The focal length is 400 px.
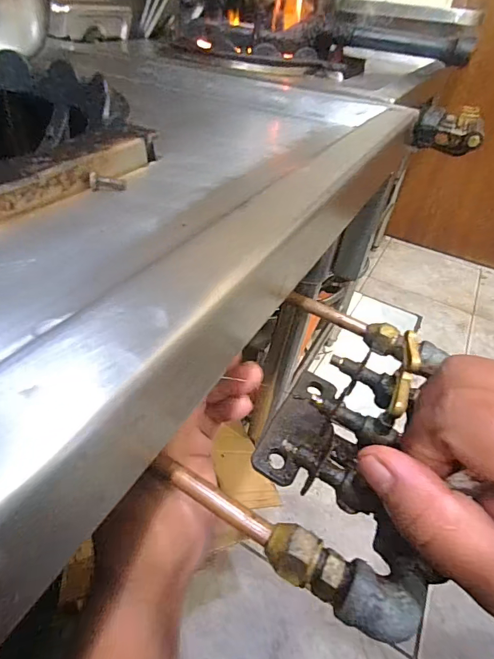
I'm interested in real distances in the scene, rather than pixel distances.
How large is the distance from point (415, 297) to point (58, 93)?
1.54 meters

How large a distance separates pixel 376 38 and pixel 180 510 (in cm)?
72.8

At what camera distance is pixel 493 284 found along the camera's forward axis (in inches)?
70.85

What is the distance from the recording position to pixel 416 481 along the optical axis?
0.496 ft

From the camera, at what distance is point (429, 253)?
1.99 meters

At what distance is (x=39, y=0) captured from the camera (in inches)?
17.30

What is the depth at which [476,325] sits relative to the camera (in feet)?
5.13

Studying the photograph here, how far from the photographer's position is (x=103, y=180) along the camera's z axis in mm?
216

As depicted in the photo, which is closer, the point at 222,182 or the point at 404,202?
the point at 222,182

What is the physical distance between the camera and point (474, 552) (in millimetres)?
141

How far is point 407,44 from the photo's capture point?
62.0 centimetres

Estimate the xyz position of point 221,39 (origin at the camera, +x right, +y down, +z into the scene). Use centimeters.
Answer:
(-4.2, -44.5, 60.9)

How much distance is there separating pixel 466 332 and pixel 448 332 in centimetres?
6.9

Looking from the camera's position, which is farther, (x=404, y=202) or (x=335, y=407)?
(x=404, y=202)

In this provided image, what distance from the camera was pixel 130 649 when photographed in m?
0.19

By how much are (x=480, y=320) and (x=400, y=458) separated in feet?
5.38

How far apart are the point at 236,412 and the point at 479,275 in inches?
76.15

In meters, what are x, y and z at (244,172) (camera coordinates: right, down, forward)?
(-0.003, -0.103, 0.261)

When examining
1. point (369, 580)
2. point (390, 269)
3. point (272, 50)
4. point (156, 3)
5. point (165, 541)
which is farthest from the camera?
point (390, 269)

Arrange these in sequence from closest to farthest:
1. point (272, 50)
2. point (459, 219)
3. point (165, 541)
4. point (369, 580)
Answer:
point (369, 580) → point (165, 541) → point (272, 50) → point (459, 219)

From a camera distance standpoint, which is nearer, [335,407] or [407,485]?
[407,485]

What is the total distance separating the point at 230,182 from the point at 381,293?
1.51 meters

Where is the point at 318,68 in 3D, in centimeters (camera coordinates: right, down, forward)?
(10.6, -40.3, 62.7)
